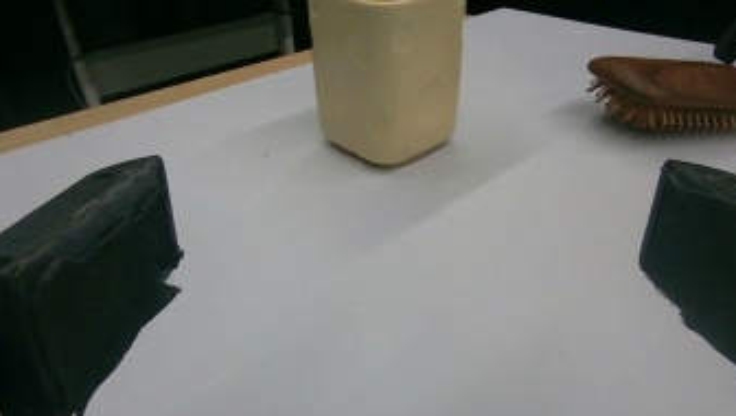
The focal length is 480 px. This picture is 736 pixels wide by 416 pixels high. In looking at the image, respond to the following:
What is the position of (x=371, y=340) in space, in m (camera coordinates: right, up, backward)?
(0.001, -0.058, -0.209)

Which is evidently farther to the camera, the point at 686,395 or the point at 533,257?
the point at 533,257

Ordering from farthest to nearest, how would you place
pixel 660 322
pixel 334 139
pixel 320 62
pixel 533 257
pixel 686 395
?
pixel 334 139 → pixel 320 62 → pixel 533 257 → pixel 660 322 → pixel 686 395

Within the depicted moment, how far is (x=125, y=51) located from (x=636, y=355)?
1753 mm

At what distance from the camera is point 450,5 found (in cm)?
28.5

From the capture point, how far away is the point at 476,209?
28.7cm

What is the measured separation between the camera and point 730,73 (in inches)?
13.50

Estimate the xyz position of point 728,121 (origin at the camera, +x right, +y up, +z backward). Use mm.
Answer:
(270, 65, -348)

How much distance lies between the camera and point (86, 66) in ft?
4.897

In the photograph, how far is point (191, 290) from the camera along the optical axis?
23.7cm

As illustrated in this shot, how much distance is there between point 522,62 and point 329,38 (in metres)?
0.283

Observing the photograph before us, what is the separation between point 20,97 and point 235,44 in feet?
2.353

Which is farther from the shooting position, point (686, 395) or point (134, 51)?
point (134, 51)

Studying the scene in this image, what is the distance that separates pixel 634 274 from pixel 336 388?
158 millimetres

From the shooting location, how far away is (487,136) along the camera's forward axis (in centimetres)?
36.4

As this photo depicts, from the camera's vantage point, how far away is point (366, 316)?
8.68 inches

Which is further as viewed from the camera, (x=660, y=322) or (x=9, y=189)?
(x=9, y=189)

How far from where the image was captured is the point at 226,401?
0.186m

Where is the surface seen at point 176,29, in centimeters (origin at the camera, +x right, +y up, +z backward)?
(-77.1, 72.0, -189.5)

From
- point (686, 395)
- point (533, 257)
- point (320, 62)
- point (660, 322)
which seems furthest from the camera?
point (320, 62)

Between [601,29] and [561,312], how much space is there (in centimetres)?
51.4

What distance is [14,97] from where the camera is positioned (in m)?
1.413

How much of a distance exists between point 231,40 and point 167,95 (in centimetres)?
141.2
